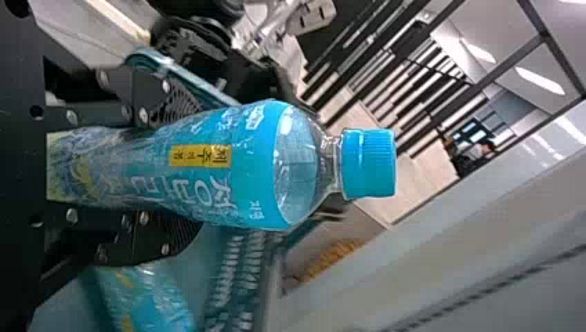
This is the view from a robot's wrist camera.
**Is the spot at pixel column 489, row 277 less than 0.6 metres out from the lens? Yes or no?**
Yes

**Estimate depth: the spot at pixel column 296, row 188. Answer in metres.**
0.12 metres

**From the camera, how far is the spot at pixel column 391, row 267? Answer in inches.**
11 inches

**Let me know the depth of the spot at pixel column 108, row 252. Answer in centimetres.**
12 centimetres

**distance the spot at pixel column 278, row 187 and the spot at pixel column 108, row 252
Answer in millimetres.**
72 millimetres

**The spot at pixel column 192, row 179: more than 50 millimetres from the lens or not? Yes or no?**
Yes

